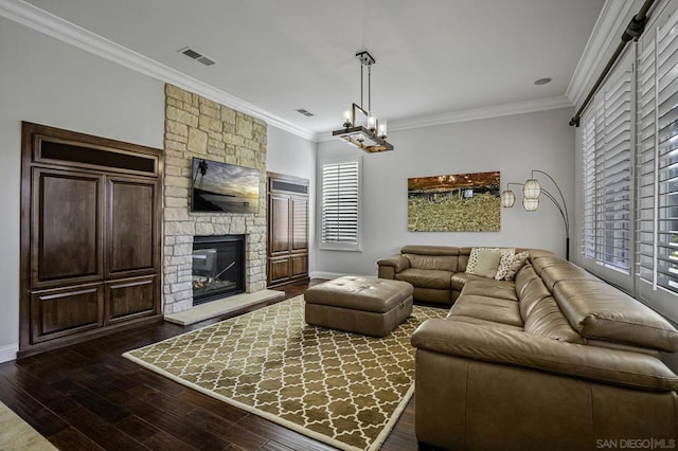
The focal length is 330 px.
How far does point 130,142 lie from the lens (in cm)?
387

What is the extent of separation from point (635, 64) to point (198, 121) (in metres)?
4.76

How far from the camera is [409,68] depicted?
4082 millimetres

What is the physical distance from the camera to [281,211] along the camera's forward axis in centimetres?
624

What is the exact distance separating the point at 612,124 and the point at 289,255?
5.16 metres

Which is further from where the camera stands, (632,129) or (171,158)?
(171,158)

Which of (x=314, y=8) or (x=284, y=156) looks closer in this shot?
(x=314, y=8)

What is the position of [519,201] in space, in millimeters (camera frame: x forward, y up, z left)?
(5340, 390, -2955)

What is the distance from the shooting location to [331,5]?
2902 mm

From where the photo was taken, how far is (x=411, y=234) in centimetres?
620

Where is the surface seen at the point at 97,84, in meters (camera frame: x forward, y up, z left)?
(3.58, 1.55, 2.64)

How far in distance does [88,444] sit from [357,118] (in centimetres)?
539

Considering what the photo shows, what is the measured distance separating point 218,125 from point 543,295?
4.68 metres

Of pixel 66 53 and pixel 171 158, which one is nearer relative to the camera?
pixel 66 53

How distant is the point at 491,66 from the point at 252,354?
168 inches

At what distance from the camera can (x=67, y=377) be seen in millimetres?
2617

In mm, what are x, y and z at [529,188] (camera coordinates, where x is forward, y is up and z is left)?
(4695, 526, -2735)

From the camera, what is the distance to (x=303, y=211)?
6.84 m

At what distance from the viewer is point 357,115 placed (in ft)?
19.0

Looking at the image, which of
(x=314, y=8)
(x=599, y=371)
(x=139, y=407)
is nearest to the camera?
(x=599, y=371)

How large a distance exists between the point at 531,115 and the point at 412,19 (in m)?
3.24

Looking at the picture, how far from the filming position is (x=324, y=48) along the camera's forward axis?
11.8ft

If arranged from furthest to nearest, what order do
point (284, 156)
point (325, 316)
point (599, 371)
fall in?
point (284, 156)
point (325, 316)
point (599, 371)
